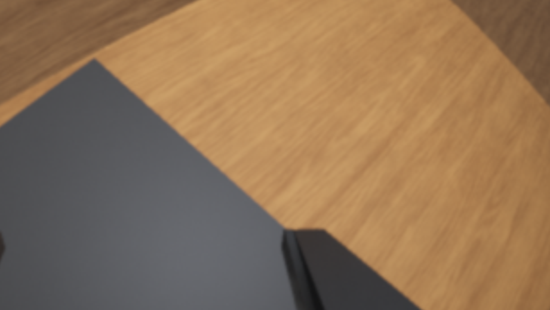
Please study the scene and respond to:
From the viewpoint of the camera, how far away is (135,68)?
44.6cm

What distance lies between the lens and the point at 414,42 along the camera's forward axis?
25.10 inches

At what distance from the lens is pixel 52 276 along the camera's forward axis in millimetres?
330

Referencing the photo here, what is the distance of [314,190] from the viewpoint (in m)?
0.461

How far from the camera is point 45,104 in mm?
390

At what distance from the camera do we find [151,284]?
0.360m

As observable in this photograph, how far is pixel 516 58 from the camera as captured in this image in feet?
8.256

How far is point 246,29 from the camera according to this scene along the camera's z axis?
0.526 metres

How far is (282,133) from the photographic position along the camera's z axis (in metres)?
0.477
